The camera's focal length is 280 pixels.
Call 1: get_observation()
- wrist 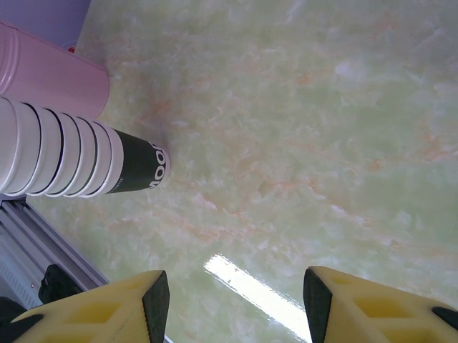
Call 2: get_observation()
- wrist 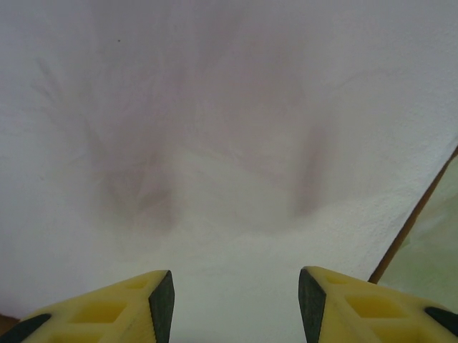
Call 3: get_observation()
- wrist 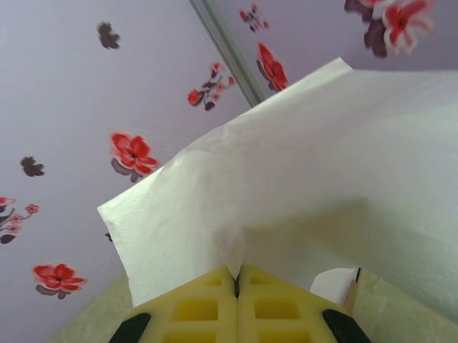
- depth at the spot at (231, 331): 0.057m
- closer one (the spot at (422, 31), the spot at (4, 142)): The spot at (422, 31)
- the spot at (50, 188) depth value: 0.529m
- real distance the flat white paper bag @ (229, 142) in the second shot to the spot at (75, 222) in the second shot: 0.069m
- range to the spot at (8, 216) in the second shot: 0.111m
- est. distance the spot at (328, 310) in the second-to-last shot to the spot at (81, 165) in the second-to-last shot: 0.093m
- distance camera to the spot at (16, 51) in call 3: 0.422m
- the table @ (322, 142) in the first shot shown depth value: 0.301m
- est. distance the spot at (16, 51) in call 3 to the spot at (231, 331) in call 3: 0.537m
